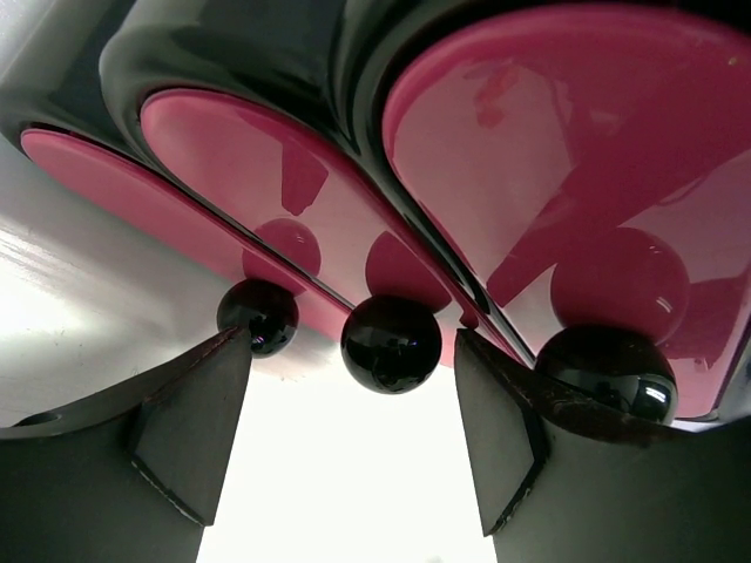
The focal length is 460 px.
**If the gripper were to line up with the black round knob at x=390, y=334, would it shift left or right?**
right

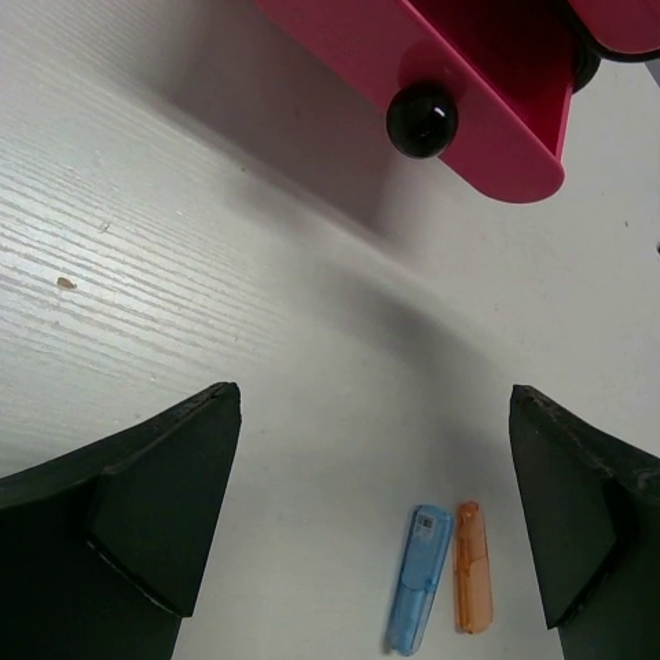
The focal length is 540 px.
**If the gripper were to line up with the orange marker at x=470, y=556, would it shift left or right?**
right

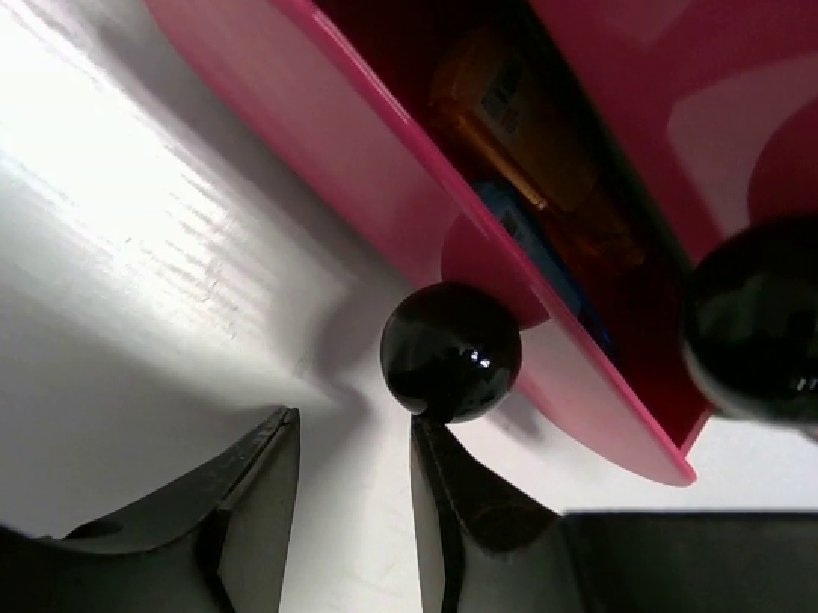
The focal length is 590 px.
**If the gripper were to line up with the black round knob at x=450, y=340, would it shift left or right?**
right

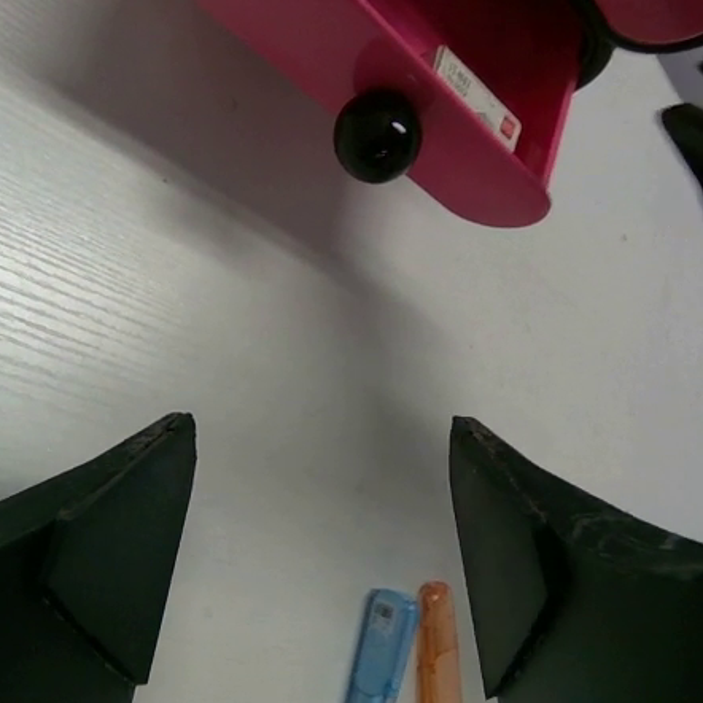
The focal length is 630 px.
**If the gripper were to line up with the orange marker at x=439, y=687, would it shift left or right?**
right

